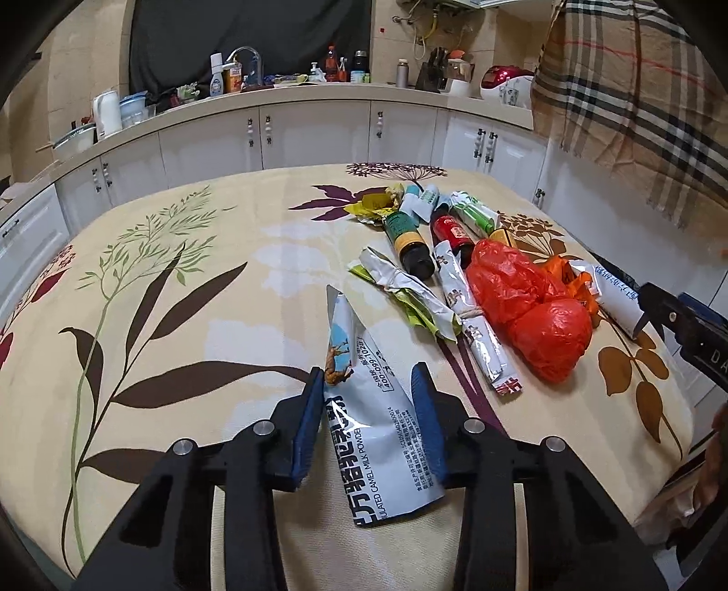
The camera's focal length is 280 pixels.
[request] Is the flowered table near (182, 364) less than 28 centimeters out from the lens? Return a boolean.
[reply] True
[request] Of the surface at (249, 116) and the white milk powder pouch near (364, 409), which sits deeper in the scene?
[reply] surface at (249, 116)
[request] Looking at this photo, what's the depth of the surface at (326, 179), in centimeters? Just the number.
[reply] 35.9
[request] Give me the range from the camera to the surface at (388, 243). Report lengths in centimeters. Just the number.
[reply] 23.2
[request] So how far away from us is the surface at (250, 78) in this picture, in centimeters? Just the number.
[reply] 103.0
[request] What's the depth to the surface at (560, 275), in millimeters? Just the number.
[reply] 157
